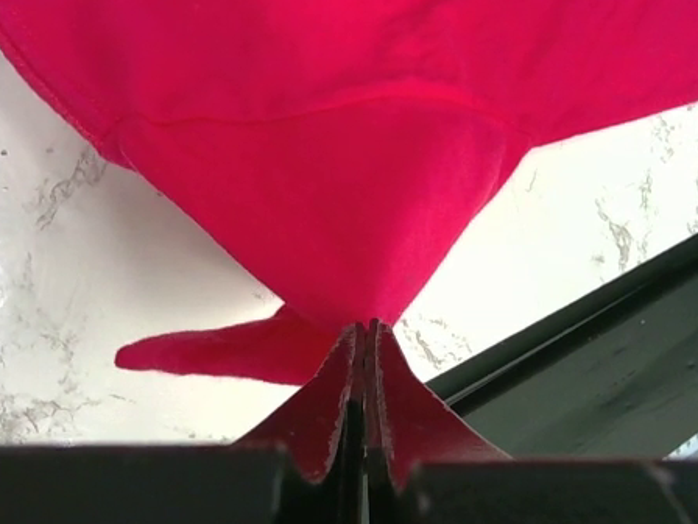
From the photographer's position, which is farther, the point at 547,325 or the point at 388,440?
the point at 547,325

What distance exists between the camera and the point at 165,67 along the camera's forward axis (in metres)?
0.236

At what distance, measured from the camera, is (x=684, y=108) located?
37.2 centimetres

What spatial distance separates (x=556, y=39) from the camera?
1.037 feet

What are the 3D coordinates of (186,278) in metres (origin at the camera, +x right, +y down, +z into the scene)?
(-0.069, 0.007, 0.262)

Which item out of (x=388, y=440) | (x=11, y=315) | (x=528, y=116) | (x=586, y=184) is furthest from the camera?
(x=586, y=184)

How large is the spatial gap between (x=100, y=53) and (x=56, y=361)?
0.120 m

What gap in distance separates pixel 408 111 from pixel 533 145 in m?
0.090

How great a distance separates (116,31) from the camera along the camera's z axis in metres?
0.227

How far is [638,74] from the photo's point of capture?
0.344m

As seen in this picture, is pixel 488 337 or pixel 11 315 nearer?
pixel 11 315

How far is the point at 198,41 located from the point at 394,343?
166mm

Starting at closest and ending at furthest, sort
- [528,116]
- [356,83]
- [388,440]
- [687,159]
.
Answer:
[388,440] < [356,83] < [528,116] < [687,159]

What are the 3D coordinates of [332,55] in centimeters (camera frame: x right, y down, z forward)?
(-0.7, -8.8, 25.9)

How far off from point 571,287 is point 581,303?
0.051 ft

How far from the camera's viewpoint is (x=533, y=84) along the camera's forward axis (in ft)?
1.032

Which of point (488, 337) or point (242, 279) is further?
point (488, 337)

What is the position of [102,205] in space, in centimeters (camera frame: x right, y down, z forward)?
(-9.7, -2.2, 24.3)

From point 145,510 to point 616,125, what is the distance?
371 mm

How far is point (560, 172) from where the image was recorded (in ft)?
1.109

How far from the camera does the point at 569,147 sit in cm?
33.8

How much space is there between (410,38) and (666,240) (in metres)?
0.225

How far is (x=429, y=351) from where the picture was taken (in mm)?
320
